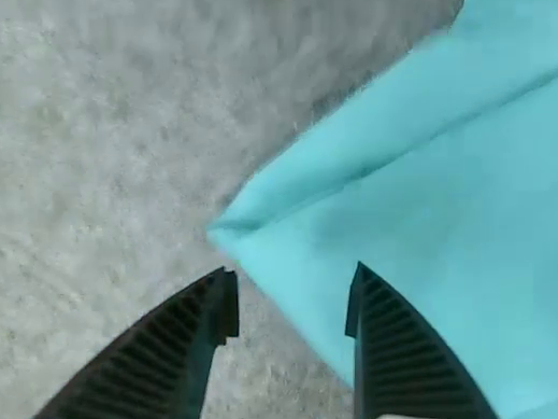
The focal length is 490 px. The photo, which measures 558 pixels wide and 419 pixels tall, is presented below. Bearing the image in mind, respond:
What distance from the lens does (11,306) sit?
0.19 metres

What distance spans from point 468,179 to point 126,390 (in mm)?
131

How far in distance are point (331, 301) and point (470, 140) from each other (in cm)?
7.4

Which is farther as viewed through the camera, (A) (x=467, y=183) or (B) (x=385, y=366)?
(A) (x=467, y=183)

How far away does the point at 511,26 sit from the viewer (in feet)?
0.50

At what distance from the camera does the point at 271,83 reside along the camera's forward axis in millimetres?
153

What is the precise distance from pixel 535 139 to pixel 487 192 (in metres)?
0.02

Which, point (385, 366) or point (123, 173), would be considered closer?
point (385, 366)

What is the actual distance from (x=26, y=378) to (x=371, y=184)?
0.17m

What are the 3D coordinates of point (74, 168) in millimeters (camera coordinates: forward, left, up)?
(165, 69, 14)

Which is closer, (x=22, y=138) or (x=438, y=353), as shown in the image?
(x=438, y=353)

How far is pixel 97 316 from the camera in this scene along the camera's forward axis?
191 millimetres

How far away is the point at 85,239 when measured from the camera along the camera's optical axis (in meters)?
0.18

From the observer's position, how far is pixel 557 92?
15.9 cm

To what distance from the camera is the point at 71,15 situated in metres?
0.15

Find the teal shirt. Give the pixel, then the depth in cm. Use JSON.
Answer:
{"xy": [447, 161], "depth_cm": 16.9}

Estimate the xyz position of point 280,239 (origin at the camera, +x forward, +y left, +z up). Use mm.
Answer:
(174, 0, -11)

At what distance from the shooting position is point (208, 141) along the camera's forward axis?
15.9cm
